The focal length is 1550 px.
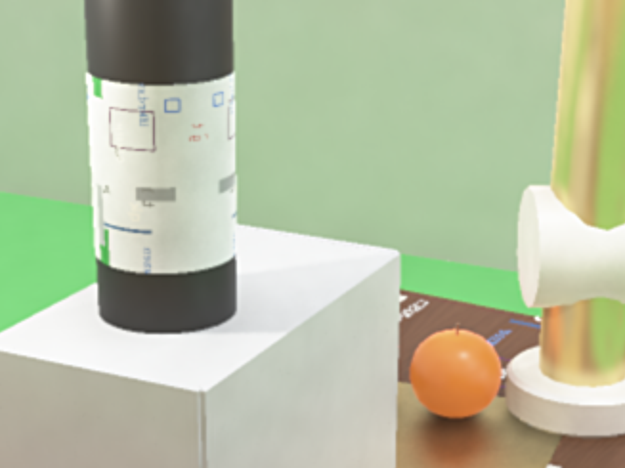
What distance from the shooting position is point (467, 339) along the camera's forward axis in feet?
4.133

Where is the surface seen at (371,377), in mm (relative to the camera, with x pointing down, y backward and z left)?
(102, -1095, -42)

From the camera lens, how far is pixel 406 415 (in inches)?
50.44

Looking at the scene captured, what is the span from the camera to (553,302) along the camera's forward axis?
1231 mm

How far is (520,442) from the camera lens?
123.2 cm

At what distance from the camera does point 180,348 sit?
93.6 cm

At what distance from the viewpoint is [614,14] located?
1140mm

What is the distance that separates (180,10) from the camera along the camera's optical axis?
0.900 m

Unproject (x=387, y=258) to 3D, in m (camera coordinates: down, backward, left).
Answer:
(0.018, -1.098, -0.053)

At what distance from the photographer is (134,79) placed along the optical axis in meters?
0.910

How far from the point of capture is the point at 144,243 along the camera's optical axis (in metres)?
0.940
